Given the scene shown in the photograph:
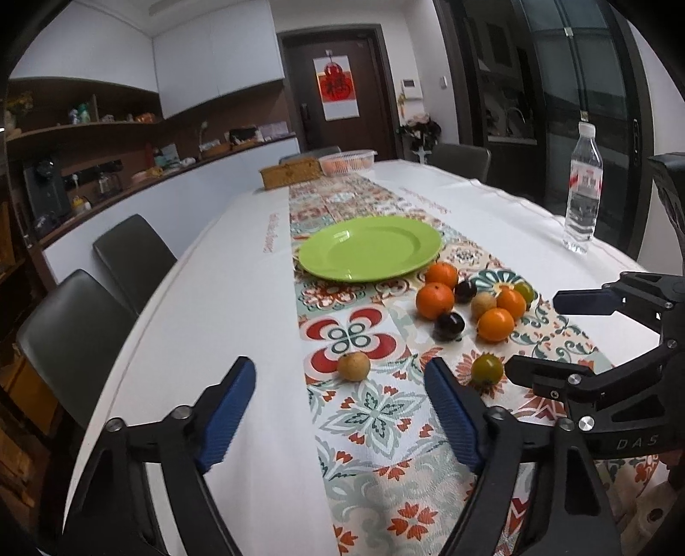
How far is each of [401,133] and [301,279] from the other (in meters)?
2.302

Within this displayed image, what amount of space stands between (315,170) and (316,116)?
58.66 inches

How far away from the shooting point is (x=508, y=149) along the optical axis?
1751 millimetres

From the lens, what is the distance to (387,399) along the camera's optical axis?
7.72 inches

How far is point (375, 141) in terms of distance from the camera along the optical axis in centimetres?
227.7

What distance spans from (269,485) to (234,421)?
11.0cm

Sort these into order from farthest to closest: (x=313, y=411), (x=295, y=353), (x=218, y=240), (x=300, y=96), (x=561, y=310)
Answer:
(x=300, y=96)
(x=218, y=240)
(x=295, y=353)
(x=313, y=411)
(x=561, y=310)

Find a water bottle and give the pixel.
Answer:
(583,188)

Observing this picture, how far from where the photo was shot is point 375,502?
0.128 meters

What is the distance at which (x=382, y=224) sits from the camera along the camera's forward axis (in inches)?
17.92

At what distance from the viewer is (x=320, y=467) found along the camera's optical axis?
6.15 inches

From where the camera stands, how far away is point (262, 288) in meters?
0.373

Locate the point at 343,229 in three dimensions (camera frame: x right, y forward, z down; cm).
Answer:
(0.6, 45.9, -10.7)

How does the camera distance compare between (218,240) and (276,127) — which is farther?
(276,127)

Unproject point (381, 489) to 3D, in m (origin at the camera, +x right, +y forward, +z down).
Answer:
(0.028, 0.135, 0.131)

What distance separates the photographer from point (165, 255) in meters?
1.001

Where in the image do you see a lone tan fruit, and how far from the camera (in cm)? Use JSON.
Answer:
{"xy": [353, 366], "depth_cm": 20.6}

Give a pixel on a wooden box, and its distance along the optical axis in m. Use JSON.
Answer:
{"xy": [291, 173], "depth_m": 1.039}

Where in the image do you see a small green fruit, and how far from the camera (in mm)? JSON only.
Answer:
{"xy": [525, 291], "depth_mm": 234}

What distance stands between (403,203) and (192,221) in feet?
5.189

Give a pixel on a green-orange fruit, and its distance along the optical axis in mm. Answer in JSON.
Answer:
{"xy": [487, 370], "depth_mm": 174}

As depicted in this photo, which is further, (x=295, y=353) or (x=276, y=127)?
(x=276, y=127)

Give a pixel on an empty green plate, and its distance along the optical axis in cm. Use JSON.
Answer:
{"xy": [370, 248], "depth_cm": 40.4}
